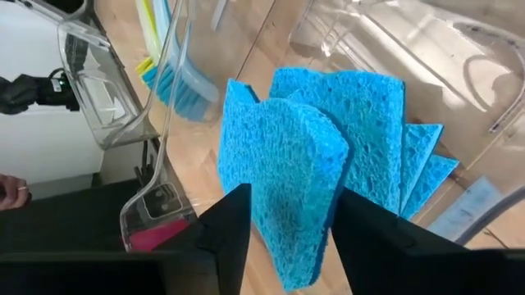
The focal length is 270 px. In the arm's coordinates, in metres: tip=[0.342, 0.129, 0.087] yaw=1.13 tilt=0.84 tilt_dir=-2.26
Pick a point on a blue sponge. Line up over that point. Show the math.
Blue sponge: pixel (285, 151)
Where the gripper would land: (293, 192)
Error right in the image: about 0.000 m
Error up in the image: about 0.018 m
Image right, in the arm's axes = (cos(yaw), sin(yaw)) = (cos(1.13), sin(1.13)) = (0.427, 0.904)
Image up, in the arm's axes = (-sin(yaw), cos(yaw)) = (-0.904, 0.427)
Move = error right * image right + error up * image up = 0.000 * (0.427, 0.904) + 0.018 * (-0.904, 0.427) = (-0.016, 0.008) m
Target = tip + move = (0.342, 0.129) + (-0.016, 0.008) = (0.326, 0.137) m
Distance to move = sqrt((-0.016)^2 + 0.008^2) = 0.018 m
Lined up already (within 0.02 m)? 0.018 < 0.02, so yes
